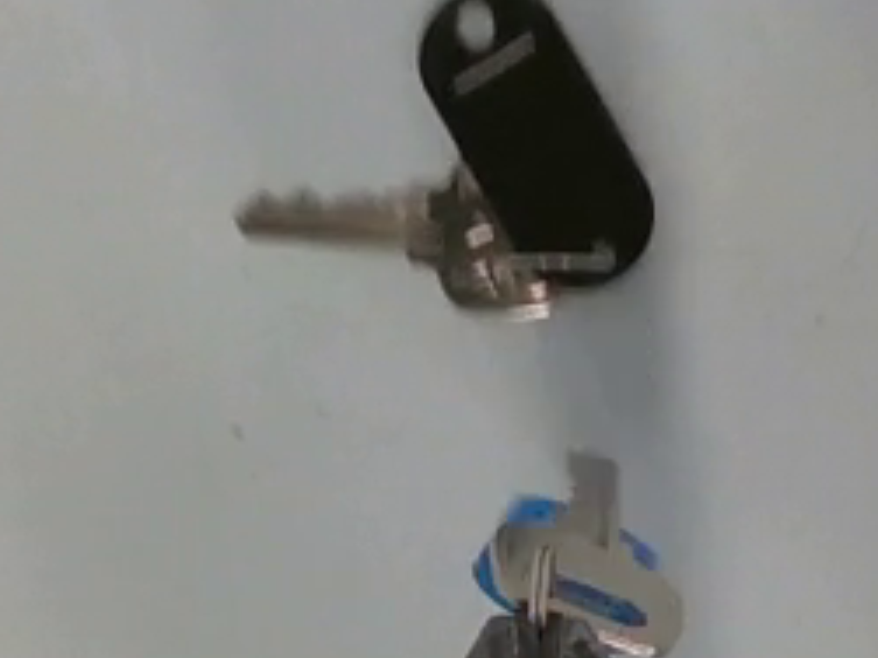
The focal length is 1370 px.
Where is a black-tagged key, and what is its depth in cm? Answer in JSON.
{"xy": [540, 138], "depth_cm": 20.0}
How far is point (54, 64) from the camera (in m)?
0.213
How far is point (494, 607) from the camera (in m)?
0.216
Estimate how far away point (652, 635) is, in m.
0.202
